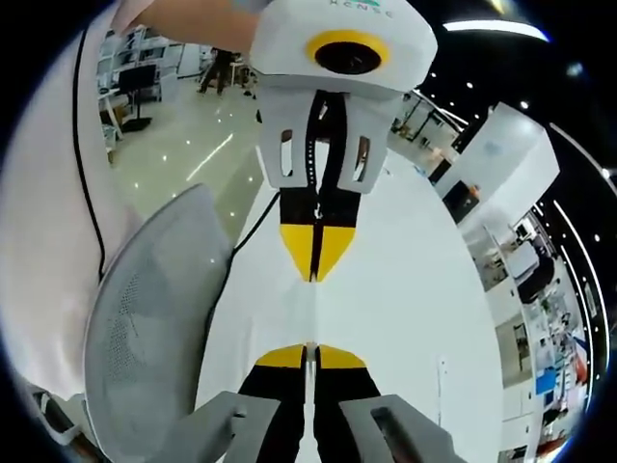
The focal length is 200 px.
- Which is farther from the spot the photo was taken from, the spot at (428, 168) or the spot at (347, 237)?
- the spot at (428, 168)
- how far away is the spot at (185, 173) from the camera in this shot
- 191.6 centimeters
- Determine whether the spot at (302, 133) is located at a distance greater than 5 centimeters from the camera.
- yes
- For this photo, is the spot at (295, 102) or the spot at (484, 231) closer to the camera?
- the spot at (295, 102)
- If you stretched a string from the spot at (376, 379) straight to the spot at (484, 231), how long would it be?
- 275.8 centimeters
